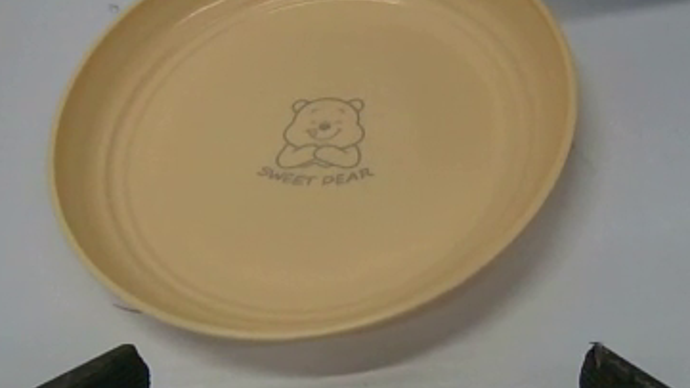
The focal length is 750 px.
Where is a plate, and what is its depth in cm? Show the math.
Position in the image: (325, 121)
Edge pixels: (53, 198), (572, 68)
Size in pixels = sqrt((572 - 53)**2 + (198 - 68)**2) = 535 px
Actual size ~ 19.3 cm
Distance = focal length * actual size / size in pixels = 750 * 19.3 / 535 = 27.1 cm
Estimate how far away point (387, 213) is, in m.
0.275
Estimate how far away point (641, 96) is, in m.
0.293
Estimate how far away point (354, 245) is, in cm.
27.0
